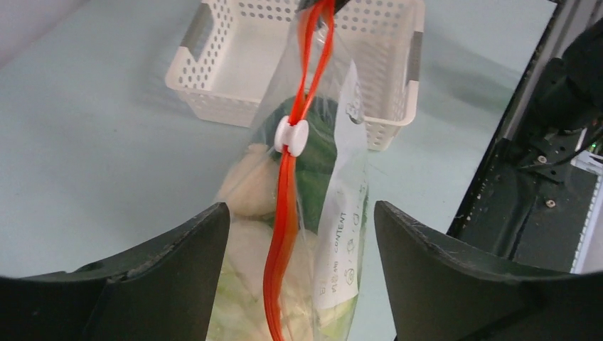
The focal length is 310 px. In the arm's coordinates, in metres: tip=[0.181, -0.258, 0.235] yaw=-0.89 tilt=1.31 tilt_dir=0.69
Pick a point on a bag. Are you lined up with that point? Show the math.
Bag: at (294, 192)
Going straight down, the gripper lands at: (300, 210)
Error right in the picture ≈ -0.003 m
Error up in the picture ≈ 0.005 m
Picture right, in the arm's axes = (cos(yaw), sin(yaw)) = (cos(-0.89), sin(-0.89)) = (0.629, -0.777)
Picture up, in the arm's axes = (-sin(yaw), cos(yaw)) = (0.777, 0.629)
Move = error right × picture right + error up × picture up = -0.003 × (0.629, -0.777) + 0.005 × (0.777, 0.629) = (0.002, 0.005) m
New position = tip + move = (0.181, -0.258) + (0.002, 0.005) = (0.183, -0.253) m
Distance to move = √(0.002² + 0.005²) = 0.005 m
Lined up (within 0.02 m)? 0.005 < 0.02, so yes
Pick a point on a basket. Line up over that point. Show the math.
Basket: at (218, 76)
Going straight down, the gripper lands at: (300, 210)
Error right in the picture ≈ -0.137 m
Error up in the picture ≈ 0.284 m
Picture right, in the arm's axes = (cos(yaw), sin(yaw)) = (cos(-0.89), sin(-0.89)) = (0.629, -0.777)
Picture up, in the arm's axes = (-sin(yaw), cos(yaw)) = (0.777, 0.629)
Move = error right × picture right + error up × picture up = -0.137 × (0.629, -0.777) + 0.284 × (0.777, 0.629) = (0.134, 0.285) m
New position = tip + move = (0.181, -0.258) + (0.134, 0.285) = (0.315, 0.027) m
Distance to move = √(0.134² + 0.285²) = 0.315 m
Already lined up (within 0.02 m)? 0.315 ≥ 0.02, so no
